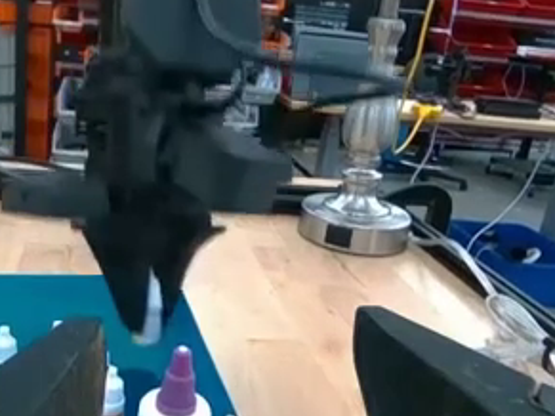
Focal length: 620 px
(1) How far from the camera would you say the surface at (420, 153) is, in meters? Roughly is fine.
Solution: 3.22 m
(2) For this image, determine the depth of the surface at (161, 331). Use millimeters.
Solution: 394 mm
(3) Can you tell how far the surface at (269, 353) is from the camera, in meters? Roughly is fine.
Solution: 0.47 m
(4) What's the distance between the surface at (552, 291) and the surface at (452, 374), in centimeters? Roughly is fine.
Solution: 284 cm
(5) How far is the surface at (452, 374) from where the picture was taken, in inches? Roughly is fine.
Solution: 3 in
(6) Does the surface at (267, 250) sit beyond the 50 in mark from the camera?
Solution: no
